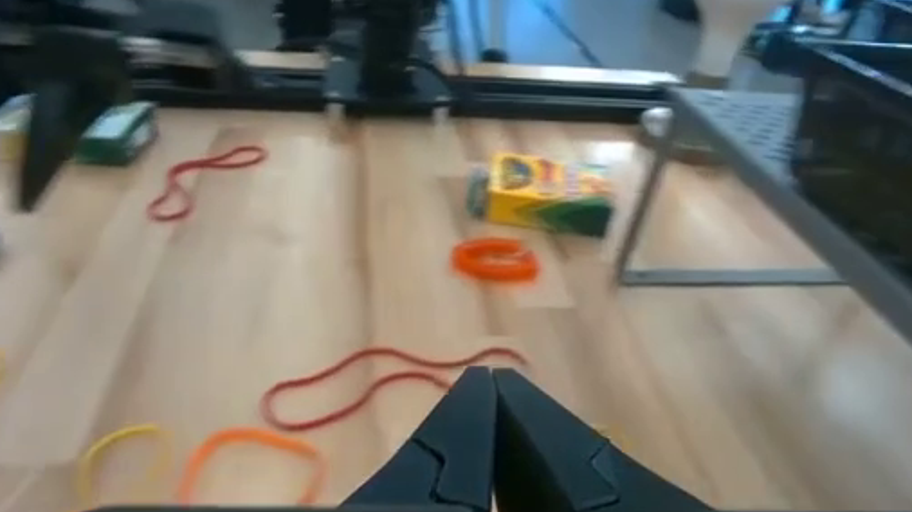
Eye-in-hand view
Next: overall length of the yellow-green crayon box. -> 11.2 cm
